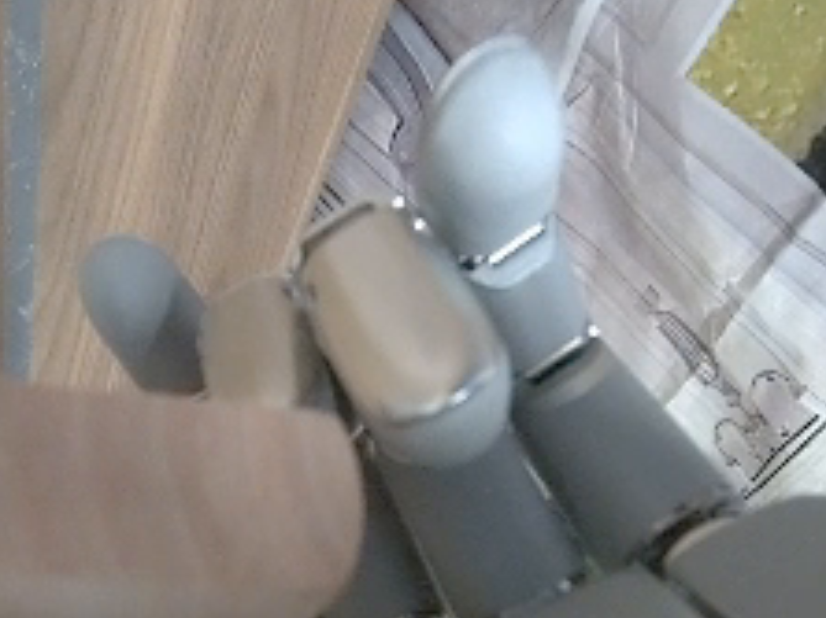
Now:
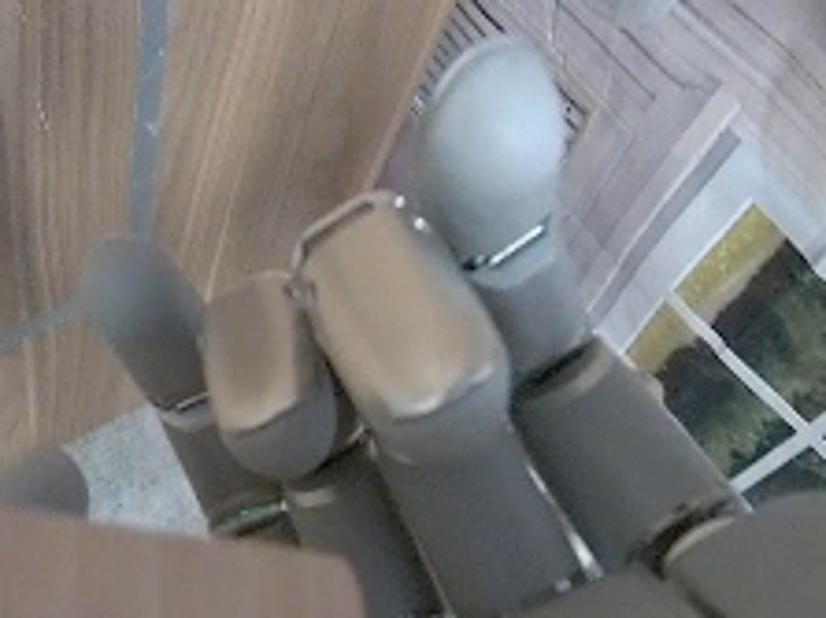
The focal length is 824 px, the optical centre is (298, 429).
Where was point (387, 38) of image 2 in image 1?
[255, 228]
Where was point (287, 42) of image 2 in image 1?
[157, 234]
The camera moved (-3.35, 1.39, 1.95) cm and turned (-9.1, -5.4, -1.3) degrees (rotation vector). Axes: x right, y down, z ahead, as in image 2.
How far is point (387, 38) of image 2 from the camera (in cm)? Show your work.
In image 1: (255, 228)
Lens distortion: small, but non-square pixels can throw off triangulation
Depth by eye ≈ 58.9 cm
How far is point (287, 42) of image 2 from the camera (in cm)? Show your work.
In image 1: (157, 234)
Lens distortion: small, but non-square pixels can throw off triangulation
Depth by eye ≈ 52.6 cm
